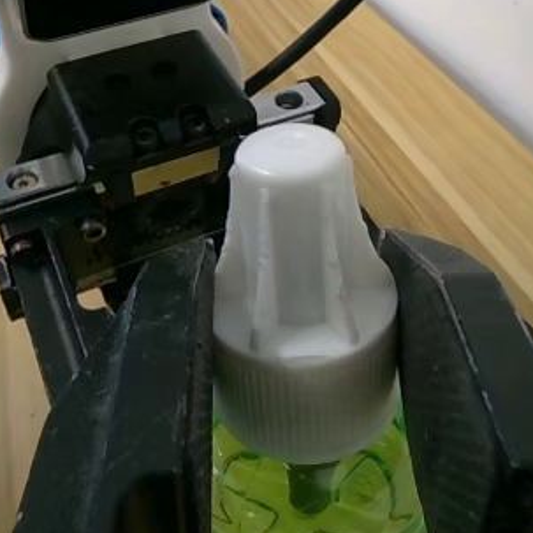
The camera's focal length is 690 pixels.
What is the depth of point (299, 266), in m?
0.08
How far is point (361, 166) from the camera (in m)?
0.37
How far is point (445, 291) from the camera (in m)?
0.08
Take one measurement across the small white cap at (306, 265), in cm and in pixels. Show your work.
Physical span ~ 4.6 cm
Edges: (306, 125), (306, 463)
Span in the image = 463 - 125 = 338 px
